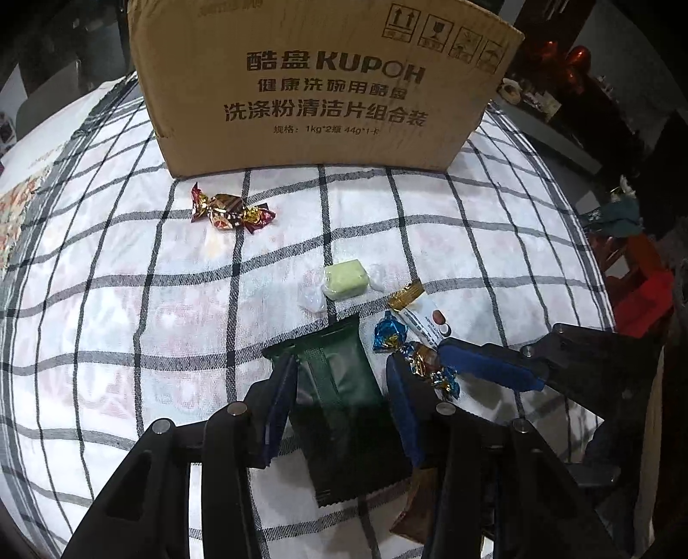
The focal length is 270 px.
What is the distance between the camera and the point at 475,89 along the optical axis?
117 millimetres

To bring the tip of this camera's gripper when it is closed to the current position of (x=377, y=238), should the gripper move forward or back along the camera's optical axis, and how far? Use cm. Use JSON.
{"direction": "forward", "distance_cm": 3.6}

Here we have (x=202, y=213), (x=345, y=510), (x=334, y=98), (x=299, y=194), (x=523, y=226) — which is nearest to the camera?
(x=345, y=510)

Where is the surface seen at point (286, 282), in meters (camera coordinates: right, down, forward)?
(-0.031, -0.006, 0.147)

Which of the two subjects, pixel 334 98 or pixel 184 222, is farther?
pixel 184 222

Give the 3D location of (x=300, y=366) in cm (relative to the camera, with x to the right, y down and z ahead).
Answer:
(-2.0, 3.6, 12.6)

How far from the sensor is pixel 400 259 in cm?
16.4

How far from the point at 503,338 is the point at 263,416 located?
160mm

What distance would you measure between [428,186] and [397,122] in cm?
6.3

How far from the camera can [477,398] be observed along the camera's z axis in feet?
0.450

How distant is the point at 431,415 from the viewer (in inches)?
3.00

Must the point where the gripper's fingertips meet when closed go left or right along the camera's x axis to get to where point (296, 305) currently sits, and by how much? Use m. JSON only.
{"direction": "left", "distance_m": 0.024}

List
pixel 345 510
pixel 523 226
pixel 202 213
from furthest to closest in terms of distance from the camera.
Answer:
pixel 523 226 > pixel 202 213 > pixel 345 510

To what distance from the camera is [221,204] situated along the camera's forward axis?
0.459 ft

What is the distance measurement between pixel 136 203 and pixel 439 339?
232 millimetres

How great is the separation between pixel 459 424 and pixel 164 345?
144 millimetres

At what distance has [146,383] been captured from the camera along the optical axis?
0.110 meters

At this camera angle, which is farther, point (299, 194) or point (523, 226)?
point (523, 226)

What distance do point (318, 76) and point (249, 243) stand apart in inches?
4.21

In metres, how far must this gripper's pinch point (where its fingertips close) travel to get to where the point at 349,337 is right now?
0.013

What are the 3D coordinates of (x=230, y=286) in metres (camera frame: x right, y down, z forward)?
(-0.062, -0.003, 0.140)

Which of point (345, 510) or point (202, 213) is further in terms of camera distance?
point (202, 213)

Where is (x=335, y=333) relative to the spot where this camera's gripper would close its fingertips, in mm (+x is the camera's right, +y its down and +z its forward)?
(-2, -14, 3)

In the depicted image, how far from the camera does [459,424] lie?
6.9cm

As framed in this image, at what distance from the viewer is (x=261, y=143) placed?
0.149m

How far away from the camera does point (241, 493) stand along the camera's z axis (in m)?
0.046

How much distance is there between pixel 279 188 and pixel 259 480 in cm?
17.9
